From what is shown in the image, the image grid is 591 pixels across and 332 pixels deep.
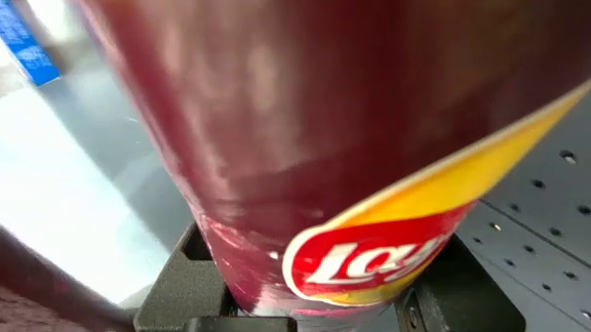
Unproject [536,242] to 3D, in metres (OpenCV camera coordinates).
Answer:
(0.150, 0.048, 0.210)

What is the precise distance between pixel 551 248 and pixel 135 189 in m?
0.329

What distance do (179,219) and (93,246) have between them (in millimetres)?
73

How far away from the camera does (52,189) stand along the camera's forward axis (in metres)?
0.314

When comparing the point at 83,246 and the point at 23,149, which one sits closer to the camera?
the point at 83,246

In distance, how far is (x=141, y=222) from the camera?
29.3 centimetres

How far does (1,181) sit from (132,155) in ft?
0.412

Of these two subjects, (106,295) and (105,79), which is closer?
(106,295)

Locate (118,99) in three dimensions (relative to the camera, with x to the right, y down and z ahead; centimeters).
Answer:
(-21.5, -8.0, 39.9)

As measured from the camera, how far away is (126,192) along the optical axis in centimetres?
31.3

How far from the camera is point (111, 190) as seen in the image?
315 mm

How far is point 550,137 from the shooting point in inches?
6.70

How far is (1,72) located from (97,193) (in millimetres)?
285

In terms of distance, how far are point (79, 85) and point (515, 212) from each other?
476mm

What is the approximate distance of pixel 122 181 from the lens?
32.1 centimetres

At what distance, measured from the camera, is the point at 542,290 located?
0.225 meters

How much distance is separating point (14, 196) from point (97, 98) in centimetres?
14.6

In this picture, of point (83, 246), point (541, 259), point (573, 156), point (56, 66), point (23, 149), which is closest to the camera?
point (573, 156)

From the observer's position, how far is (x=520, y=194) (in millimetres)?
200

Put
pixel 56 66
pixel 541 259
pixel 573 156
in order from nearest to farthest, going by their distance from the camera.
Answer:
pixel 573 156
pixel 541 259
pixel 56 66

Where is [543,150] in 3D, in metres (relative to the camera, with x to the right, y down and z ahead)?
(0.130, -0.008, 0.177)

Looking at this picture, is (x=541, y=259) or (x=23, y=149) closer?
(x=541, y=259)

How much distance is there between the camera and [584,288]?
0.202m
